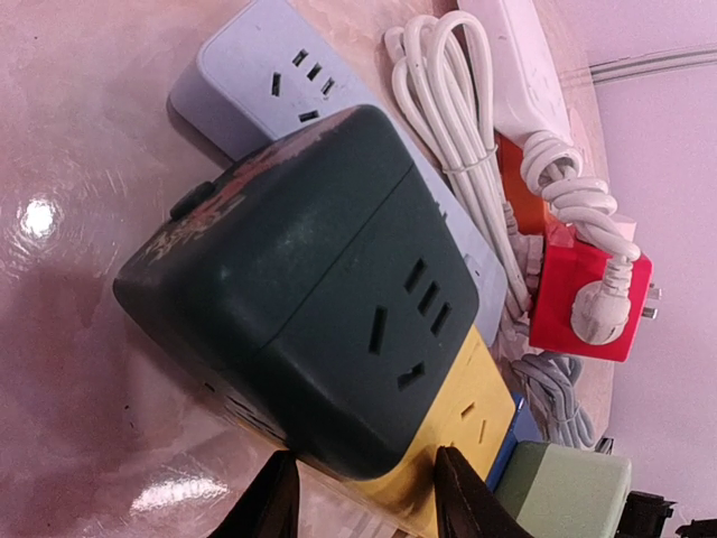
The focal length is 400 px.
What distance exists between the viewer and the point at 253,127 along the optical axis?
3.91 inches

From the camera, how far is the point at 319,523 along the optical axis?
140 millimetres

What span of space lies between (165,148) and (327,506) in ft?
0.480

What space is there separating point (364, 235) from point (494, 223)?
0.140m

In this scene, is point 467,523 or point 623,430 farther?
point 623,430

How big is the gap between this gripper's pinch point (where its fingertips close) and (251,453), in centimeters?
4.9

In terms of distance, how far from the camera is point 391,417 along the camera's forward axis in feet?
0.233

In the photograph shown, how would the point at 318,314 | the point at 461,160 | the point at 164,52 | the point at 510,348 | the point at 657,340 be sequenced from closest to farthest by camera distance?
the point at 318,314 < the point at 164,52 < the point at 461,160 < the point at 510,348 < the point at 657,340

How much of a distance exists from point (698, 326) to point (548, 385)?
0.557 meters

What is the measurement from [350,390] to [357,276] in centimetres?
1.9

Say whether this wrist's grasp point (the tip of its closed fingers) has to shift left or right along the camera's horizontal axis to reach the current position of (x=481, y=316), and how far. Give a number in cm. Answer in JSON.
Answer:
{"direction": "right", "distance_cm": 5.4}

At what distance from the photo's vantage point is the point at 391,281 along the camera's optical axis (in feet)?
0.236

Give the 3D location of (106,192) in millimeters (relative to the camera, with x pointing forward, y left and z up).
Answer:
(94, 71, 22)

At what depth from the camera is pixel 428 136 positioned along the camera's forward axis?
0.183m

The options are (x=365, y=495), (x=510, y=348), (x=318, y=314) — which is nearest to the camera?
(x=318, y=314)

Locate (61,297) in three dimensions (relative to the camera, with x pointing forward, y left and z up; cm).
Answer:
(8.4, 7.9, -0.7)

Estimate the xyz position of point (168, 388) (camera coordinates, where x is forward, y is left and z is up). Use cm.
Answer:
(10.5, 5.7, -3.5)

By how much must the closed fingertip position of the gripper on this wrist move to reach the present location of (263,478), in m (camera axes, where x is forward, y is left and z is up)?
(-0.017, 0.022, 0.005)

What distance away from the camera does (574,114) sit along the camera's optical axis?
13.00 inches

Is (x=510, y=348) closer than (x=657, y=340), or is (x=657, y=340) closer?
(x=510, y=348)

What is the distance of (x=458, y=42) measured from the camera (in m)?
0.174

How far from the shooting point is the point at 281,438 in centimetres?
7.3

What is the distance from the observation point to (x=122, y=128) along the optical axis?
9.6 centimetres

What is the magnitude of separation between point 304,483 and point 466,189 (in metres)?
0.153

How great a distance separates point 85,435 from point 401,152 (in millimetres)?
110

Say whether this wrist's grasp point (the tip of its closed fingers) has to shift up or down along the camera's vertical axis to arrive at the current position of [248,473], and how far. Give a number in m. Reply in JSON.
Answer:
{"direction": "down", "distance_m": 0.019}

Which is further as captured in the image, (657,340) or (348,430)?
(657,340)
